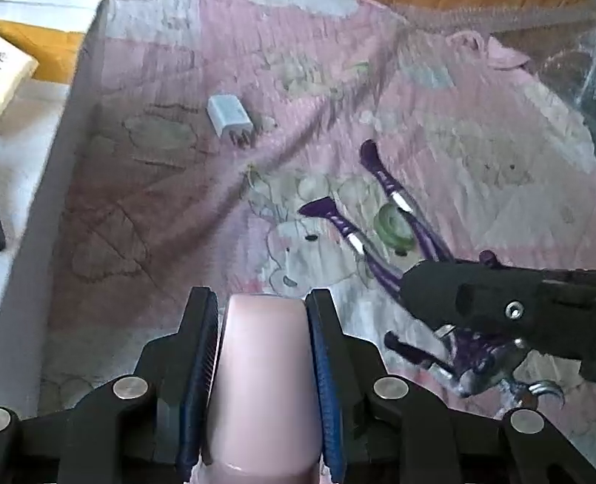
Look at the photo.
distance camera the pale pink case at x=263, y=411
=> 9 cm
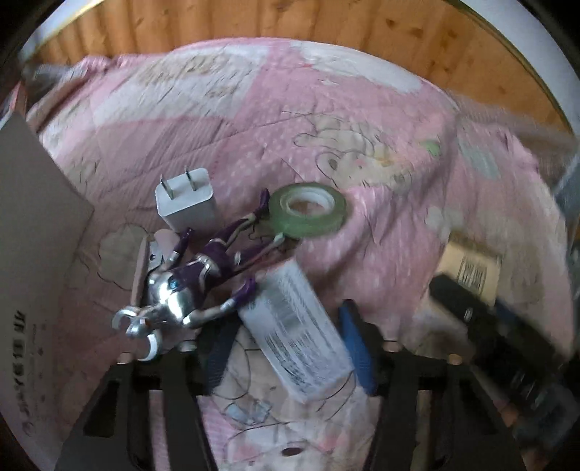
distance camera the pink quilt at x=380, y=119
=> 21 cm
